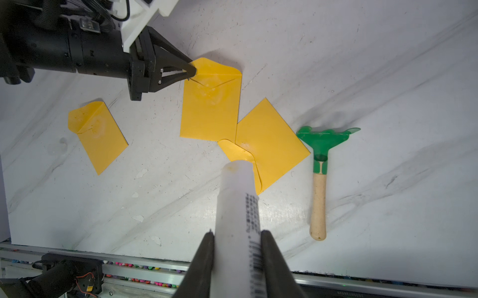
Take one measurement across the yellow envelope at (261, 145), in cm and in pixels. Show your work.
Physical span ≈ 11.0 cm
Opposite edges: (241, 120), (284, 174)
Span in pixels = √((284 − 241)² + (174 − 120)²) = 69 px
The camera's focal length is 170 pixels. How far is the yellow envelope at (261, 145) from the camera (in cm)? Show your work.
Depth = focal length × physical span / span in pixels = 170 × 11.0 / 69 = 27.1 cm
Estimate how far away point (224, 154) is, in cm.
29.8
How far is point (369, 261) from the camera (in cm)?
24.6
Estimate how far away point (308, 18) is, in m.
0.25
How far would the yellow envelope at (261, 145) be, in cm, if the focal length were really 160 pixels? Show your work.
Depth = focal length × physical span / span in pixels = 160 × 11.0 / 69 = 25.5 cm
